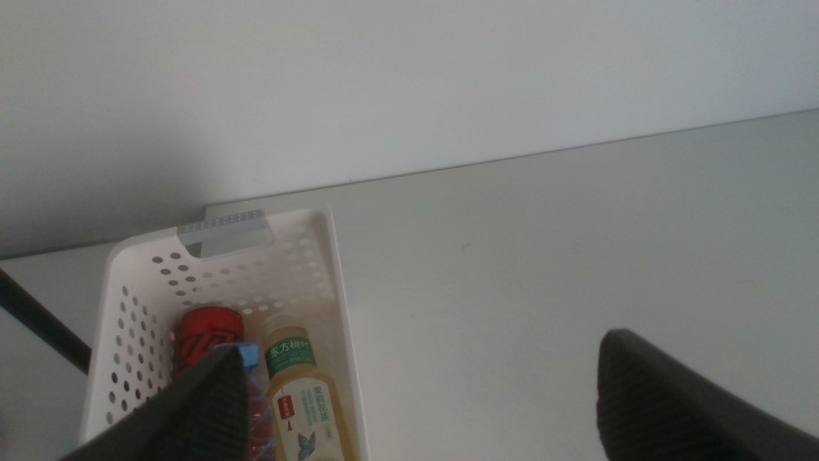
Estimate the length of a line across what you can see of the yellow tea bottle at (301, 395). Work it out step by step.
Real size ≈ 5.4 cm
Edges: (267, 402), (335, 390)
Size in the image = √((335 - 267)² + (402 - 390)²) = 69 px
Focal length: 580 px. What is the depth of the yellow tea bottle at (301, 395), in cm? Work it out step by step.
Distance = focal length · real size / size in the image = 580 · 5.4 / 69 = 45.4 cm
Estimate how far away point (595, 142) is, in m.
0.668
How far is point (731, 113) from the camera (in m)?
0.653
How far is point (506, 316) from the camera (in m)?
0.552
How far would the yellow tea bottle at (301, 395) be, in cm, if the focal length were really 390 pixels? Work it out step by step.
Distance = focal length · real size / size in the image = 390 · 5.4 / 69 = 30.5 cm
